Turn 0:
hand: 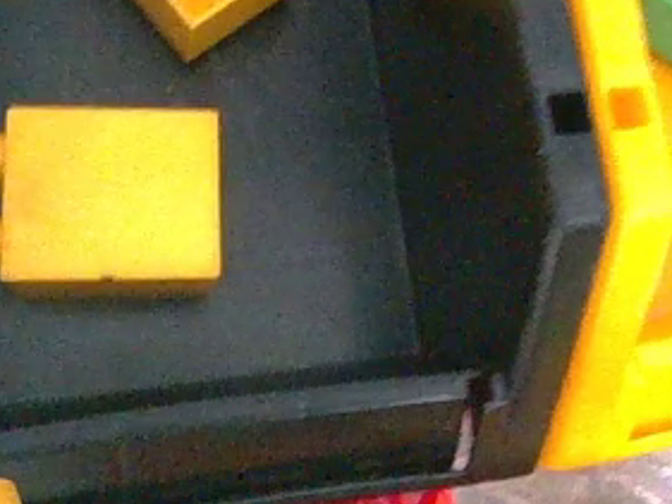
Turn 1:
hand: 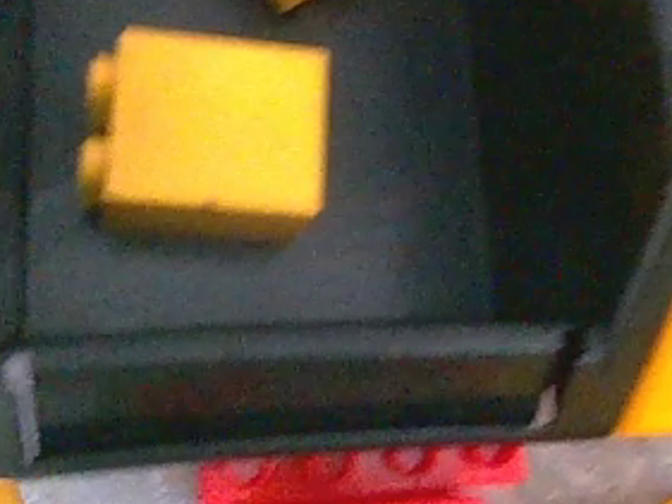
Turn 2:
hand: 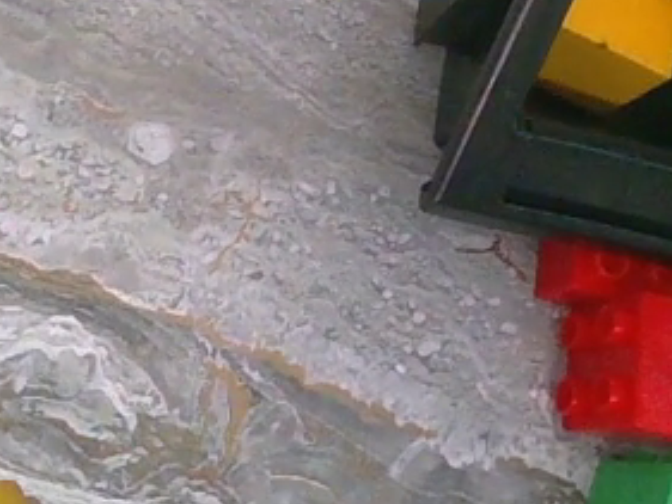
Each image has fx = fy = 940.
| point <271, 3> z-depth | 23.6 cm |
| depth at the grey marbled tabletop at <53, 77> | 21.6 cm |
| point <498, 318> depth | 23.9 cm |
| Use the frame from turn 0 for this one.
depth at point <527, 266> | 15.1 cm |
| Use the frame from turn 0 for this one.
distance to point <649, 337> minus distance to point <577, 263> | 3.7 cm |
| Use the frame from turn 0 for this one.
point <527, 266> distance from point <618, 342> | 2.3 cm |
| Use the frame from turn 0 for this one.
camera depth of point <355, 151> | 21.4 cm |
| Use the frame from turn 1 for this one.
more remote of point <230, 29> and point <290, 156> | point <230, 29> |
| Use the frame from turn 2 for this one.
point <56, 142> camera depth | 21.4 cm |
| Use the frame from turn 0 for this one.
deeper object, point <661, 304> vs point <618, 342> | point <661, 304> |
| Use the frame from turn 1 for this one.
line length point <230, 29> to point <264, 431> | 9.2 cm |
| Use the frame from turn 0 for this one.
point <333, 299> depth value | 20.8 cm |
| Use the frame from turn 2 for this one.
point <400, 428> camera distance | 22.6 cm |
